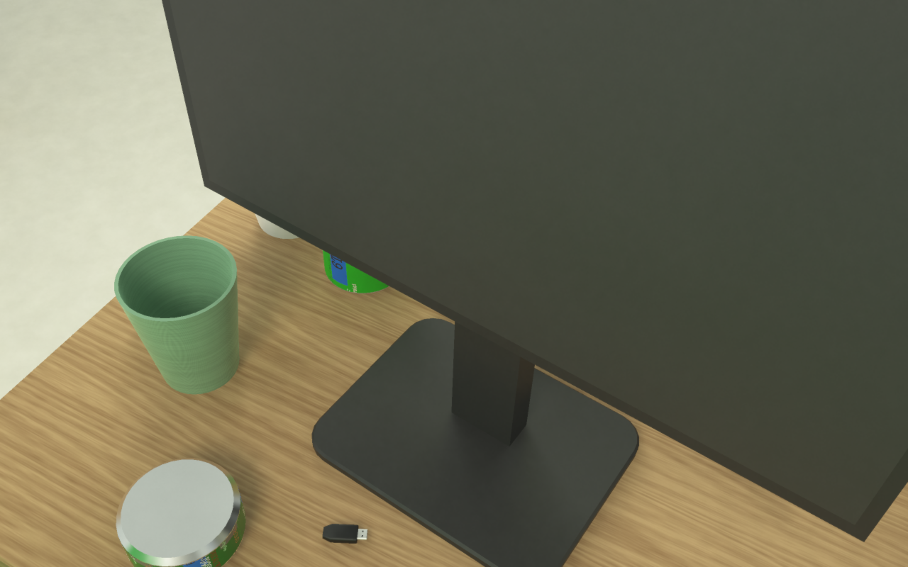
Comparing the cup at [180, 291] with the monitor at [586, 239], the nearer to the camera is the monitor.
The can at [181, 516] is at a depth of 62.6 centimeters.
The estimated depth of the plug at [344, 534] from the camera is 65.1 centimeters.
Between pixel [24, 281] and pixel [394, 473], the lens is nearest to pixel [394, 473].
Given pixel [774, 300] and pixel [236, 353], the farther one from the lens is pixel [236, 353].
Pixel [240, 176] has a depth from the camera of 67.7 centimeters.
The camera depth at pixel [442, 346] is 77.0 centimeters.
